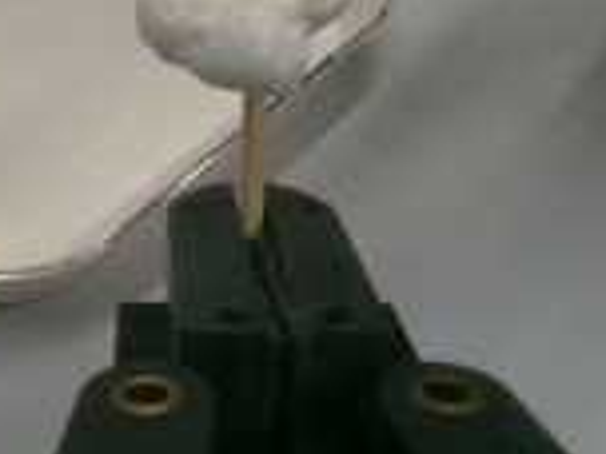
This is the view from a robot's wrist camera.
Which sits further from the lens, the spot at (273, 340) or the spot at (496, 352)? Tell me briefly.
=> The spot at (496, 352) is further away.
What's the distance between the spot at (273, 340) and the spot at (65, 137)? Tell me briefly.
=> Best guess: 4.6 inches.
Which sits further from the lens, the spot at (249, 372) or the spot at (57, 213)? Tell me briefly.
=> That would be the spot at (57, 213).
